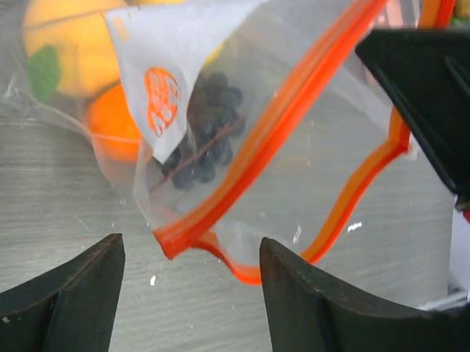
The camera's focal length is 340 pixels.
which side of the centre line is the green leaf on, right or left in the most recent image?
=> left
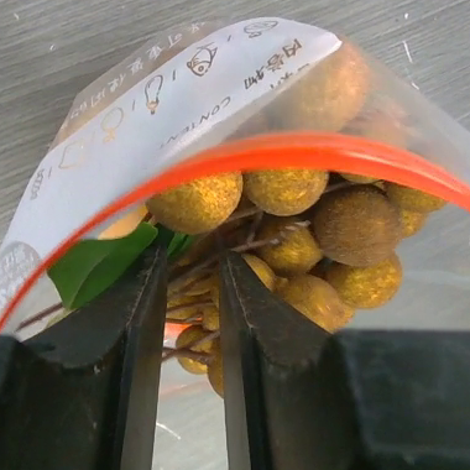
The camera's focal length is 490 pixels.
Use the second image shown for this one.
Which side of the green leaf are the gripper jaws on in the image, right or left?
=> right
